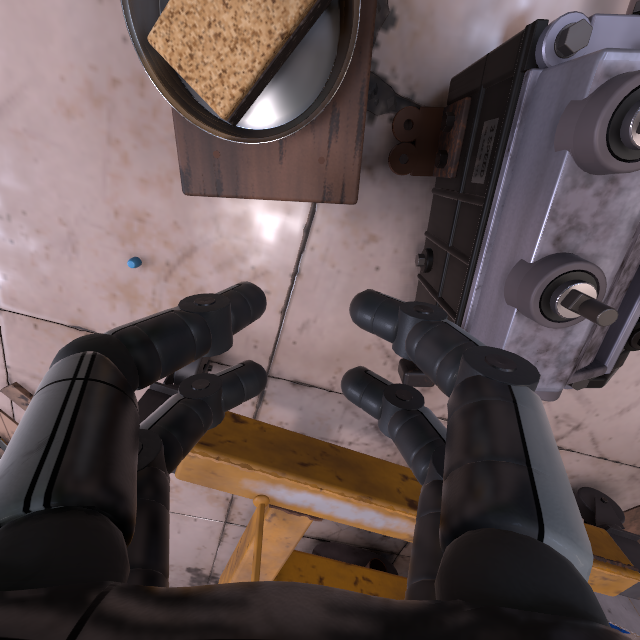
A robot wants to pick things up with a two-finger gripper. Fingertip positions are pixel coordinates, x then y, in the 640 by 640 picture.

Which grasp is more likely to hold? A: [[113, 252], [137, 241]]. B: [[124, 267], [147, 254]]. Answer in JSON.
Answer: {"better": "B", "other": "misses"}

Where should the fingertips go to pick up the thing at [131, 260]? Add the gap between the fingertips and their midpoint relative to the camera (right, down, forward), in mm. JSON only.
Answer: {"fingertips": [[127, 267], [145, 255]], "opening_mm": 33, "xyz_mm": [-246, -78, 424]}

